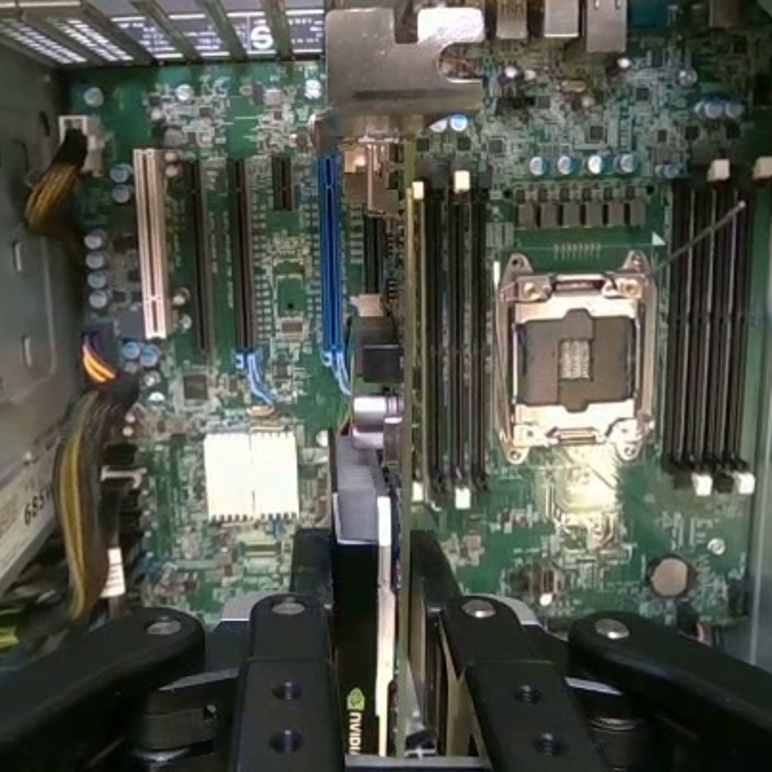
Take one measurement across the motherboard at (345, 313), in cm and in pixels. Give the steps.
Physical span ≈ 31.8 cm
Edges: (85, 317), (757, 309)
Span in pixels = √((757 - 85)² + (317 - 309)²) = 672 px
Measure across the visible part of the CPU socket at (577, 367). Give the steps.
Physical span ≈ 8.3 cm
Edges: (576, 272), (579, 442)
Span in pixels = √((579 - 576)² + (442 - 272)²) = 170 px
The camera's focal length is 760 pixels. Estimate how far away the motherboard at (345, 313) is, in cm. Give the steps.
Depth = focal length × physical span / span in pixels = 760 × 31.8 / 672 = 36.0 cm
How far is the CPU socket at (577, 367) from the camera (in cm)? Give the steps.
Depth = focal length × physical span / span in pixels = 760 × 8.3 / 170 = 37.1 cm
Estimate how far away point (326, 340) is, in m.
0.349
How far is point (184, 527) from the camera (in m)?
0.375
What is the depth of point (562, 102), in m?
0.341
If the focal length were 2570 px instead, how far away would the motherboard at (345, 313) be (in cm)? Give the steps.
Depth = focal length × physical span / span in pixels = 2570 × 31.8 / 672 = 121.6 cm
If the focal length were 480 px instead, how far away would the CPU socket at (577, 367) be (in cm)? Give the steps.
Depth = focal length × physical span / span in pixels = 480 × 8.3 / 170 = 23.4 cm
